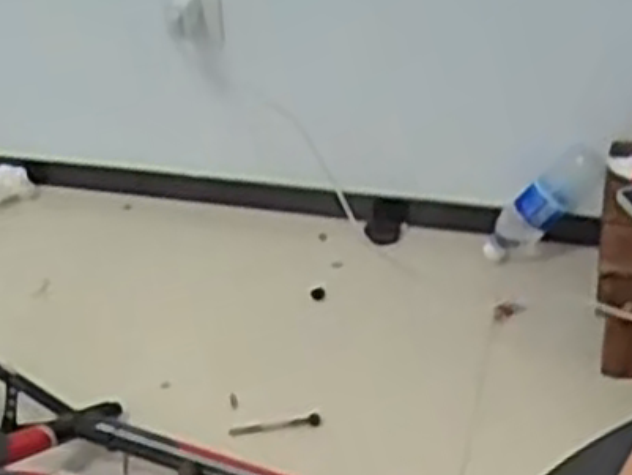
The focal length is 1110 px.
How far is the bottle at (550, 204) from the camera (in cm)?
160.9
